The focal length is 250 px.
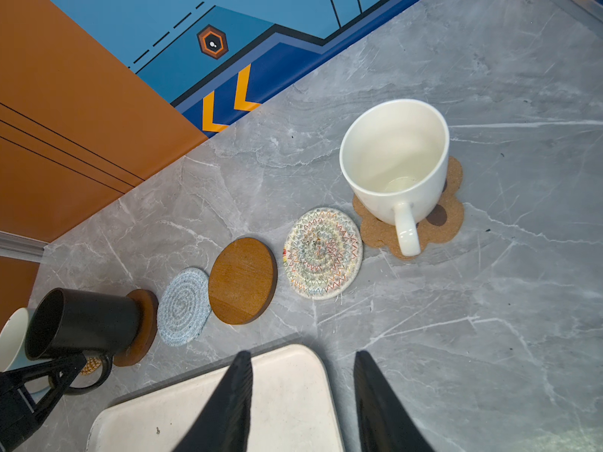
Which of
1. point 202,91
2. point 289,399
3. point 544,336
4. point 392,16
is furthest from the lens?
point 202,91

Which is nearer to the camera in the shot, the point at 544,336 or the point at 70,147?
the point at 544,336

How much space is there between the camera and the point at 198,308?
1.212 feet

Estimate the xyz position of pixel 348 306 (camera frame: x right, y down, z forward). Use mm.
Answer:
(52, 82, 279)

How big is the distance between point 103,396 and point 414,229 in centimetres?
51.8

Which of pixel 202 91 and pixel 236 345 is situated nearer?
pixel 236 345

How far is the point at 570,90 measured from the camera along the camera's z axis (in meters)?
0.244

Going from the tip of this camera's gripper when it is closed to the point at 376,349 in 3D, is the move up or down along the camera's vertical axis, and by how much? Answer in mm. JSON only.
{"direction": "down", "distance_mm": 66}

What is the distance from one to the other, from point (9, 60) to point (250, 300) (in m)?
0.479

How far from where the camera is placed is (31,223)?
2.148ft

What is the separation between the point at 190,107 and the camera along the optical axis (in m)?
0.481

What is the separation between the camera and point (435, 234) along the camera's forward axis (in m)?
0.254

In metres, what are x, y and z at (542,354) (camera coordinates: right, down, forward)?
(0.190, 0.095, 0.198)

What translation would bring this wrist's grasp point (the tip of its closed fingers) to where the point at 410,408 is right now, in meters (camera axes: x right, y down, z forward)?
(0.095, 0.103, 0.131)

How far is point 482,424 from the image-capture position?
0.202 metres

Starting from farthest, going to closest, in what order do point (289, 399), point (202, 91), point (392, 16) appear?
1. point (202, 91)
2. point (392, 16)
3. point (289, 399)

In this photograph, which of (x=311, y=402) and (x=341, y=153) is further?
(x=311, y=402)

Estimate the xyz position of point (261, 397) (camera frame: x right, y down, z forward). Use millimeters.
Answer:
(-44, 178, 288)

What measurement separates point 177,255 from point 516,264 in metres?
0.456

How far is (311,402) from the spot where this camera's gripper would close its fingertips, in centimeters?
20.4

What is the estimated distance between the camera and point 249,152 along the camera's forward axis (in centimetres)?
44.0

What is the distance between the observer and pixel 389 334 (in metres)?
0.252

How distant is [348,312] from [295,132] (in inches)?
10.52

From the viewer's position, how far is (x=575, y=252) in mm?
207

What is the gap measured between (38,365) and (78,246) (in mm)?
398

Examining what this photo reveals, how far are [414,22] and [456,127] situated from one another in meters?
0.194

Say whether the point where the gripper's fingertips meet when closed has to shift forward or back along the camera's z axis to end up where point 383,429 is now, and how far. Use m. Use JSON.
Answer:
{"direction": "back", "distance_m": 0.033}
